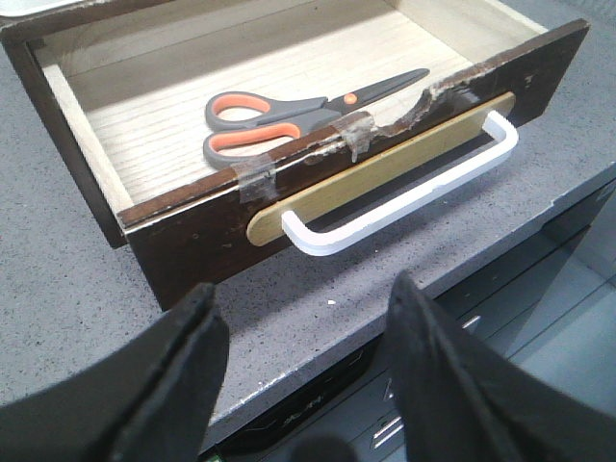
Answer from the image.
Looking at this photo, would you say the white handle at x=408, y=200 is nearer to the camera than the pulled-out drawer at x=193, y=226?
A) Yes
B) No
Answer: B)
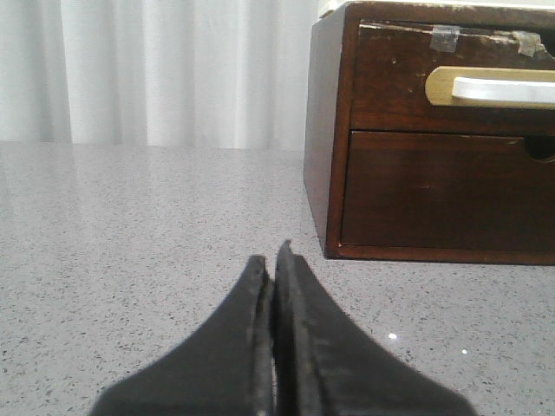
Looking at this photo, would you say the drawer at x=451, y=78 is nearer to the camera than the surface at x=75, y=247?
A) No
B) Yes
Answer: B)
